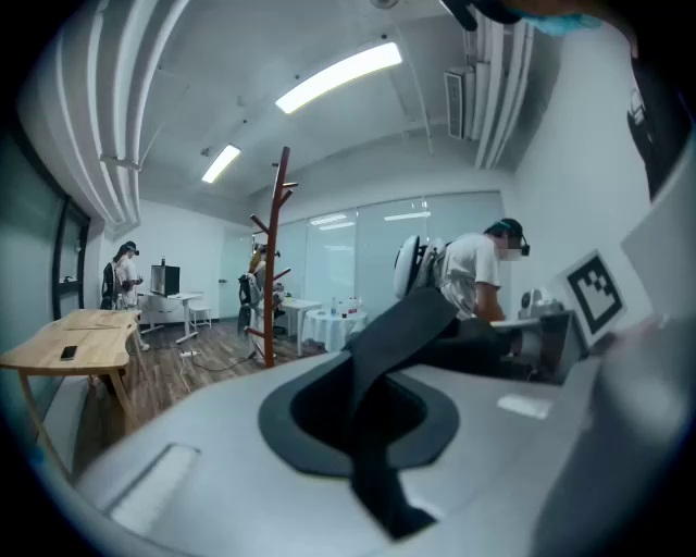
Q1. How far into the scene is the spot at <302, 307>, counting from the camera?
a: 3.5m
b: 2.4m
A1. b: 2.4m

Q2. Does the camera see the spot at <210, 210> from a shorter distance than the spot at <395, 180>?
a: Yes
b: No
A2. b: No

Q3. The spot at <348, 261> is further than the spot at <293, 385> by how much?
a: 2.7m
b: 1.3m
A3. a: 2.7m

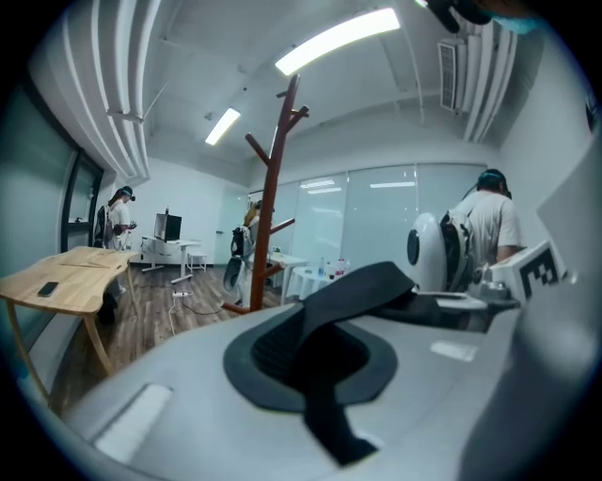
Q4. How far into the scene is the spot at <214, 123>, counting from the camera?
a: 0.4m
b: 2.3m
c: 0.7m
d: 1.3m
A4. b: 2.3m

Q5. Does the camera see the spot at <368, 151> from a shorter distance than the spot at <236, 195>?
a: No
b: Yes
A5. b: Yes

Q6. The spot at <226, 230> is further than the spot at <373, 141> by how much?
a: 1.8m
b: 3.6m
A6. a: 1.8m

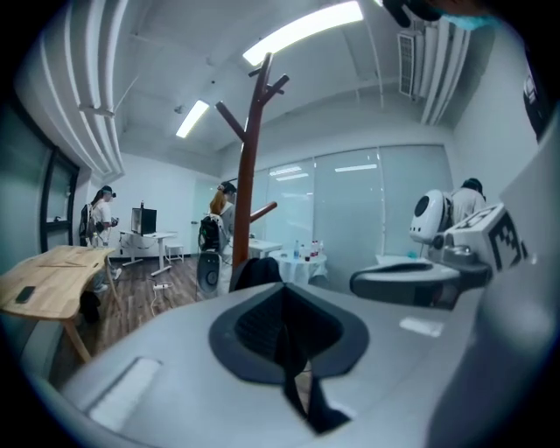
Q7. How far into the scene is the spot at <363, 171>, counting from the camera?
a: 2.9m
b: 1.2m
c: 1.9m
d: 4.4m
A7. c: 1.9m

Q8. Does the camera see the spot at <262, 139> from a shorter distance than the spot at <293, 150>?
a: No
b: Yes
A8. a: No

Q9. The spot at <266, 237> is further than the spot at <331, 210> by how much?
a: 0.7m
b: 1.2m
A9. a: 0.7m

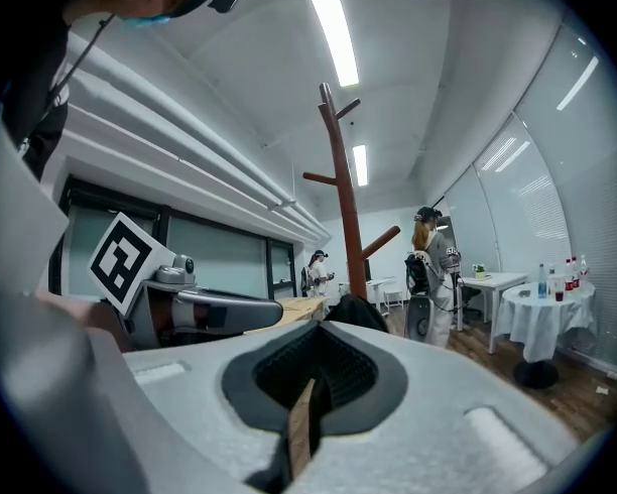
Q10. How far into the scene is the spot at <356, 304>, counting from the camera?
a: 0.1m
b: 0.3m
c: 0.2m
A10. c: 0.2m

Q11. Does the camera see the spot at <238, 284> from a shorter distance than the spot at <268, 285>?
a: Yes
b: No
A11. a: Yes

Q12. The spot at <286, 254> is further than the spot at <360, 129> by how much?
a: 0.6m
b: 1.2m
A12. b: 1.2m

